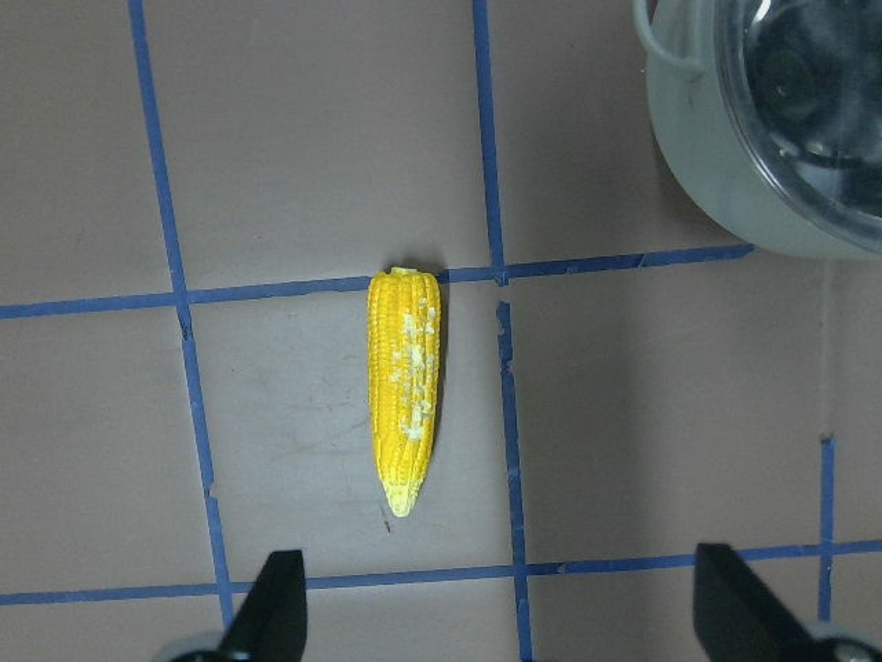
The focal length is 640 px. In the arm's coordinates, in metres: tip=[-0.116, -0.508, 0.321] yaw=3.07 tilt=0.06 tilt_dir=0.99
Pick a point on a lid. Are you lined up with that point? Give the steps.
Lid: at (801, 61)
Spot straight below the gripper: (474, 340)
Error right in the image ≈ 0.203 m
Error up in the image ≈ 0.186 m
Image right, in the arm's axes = (cos(yaw), sin(yaw)) = (cos(3.07), sin(3.07)) = (-0.997, 0.072)
Image up, in the arm's axes = (-sin(yaw), cos(yaw)) = (-0.072, -0.997)
Move = error right × image right + error up × image up = 0.203 × (-0.997, 0.072) + 0.186 × (-0.072, -0.997) = (-0.216, -0.171) m
Goal = tip + move = (-0.116, -0.508) + (-0.216, -0.171) = (-0.332, -0.679) m
Length of the move = √((-0.216)² + (-0.171)²) = 0.275 m
Lined up (within 0.02 m)? 0.275 ≥ 0.02, so no
